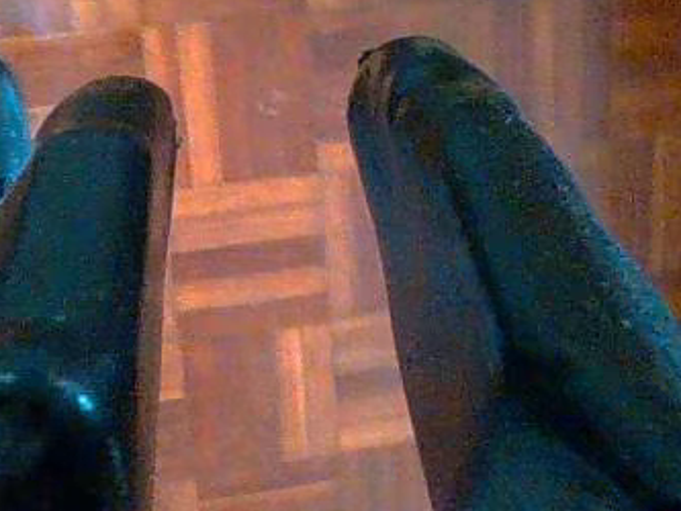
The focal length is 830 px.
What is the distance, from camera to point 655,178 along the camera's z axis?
759mm

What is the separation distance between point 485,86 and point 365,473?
2.340ft

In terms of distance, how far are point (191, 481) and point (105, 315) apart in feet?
2.32

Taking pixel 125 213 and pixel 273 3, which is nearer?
pixel 125 213

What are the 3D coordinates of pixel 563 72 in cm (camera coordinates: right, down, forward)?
(18.6, -15.5, 70.6)

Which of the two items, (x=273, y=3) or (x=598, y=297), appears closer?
(x=598, y=297)

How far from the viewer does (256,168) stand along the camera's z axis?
2.164 feet

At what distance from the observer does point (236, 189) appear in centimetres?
66.2

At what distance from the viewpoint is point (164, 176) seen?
0.292ft

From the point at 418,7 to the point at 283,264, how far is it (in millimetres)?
235

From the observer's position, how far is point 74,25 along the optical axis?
1.935 feet

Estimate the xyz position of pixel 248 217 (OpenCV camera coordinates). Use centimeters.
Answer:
(-7.5, -3.1, 67.1)

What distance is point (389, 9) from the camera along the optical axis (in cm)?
64.6

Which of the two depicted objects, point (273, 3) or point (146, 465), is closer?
point (146, 465)

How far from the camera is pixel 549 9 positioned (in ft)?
2.24

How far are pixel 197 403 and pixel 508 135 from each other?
0.67 meters

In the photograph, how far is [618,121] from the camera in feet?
2.41

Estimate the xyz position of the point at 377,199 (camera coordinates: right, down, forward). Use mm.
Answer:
(4, -6, 93)

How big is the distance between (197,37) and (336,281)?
9.13 inches

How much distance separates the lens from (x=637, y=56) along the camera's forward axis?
28.29 inches
